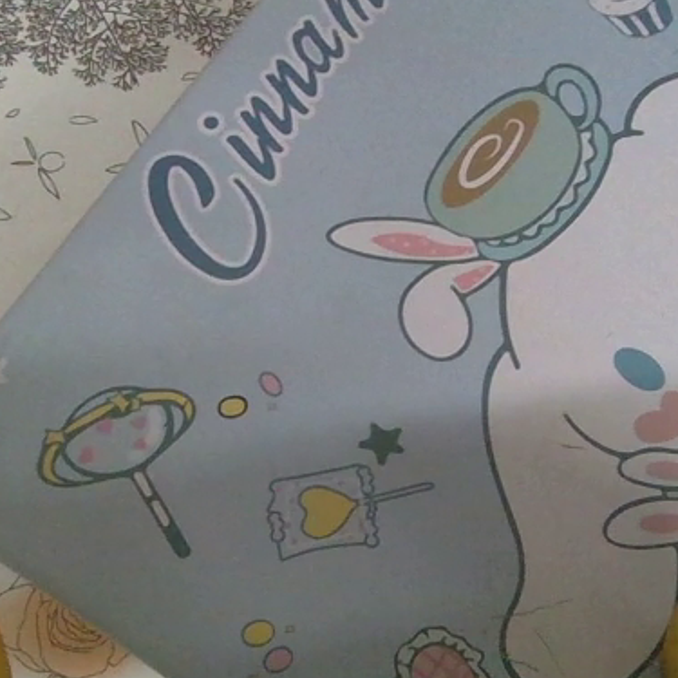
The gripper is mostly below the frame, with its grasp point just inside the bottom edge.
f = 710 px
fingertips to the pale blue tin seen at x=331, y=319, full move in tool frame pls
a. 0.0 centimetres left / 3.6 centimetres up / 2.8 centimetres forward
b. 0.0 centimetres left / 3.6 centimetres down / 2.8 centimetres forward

a.

